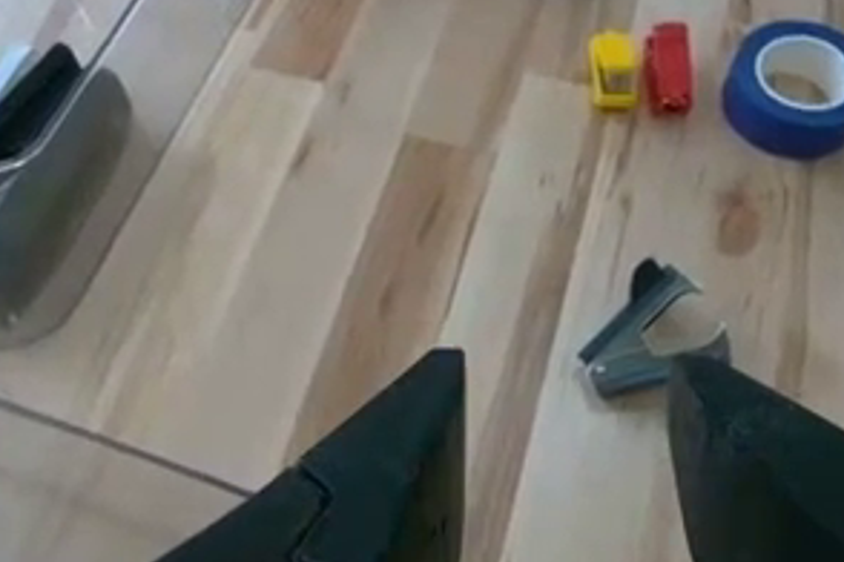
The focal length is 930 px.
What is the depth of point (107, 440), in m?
0.357
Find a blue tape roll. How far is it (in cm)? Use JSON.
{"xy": [796, 127], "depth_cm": 41.0}
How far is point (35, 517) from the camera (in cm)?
34.4
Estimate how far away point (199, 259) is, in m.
0.398
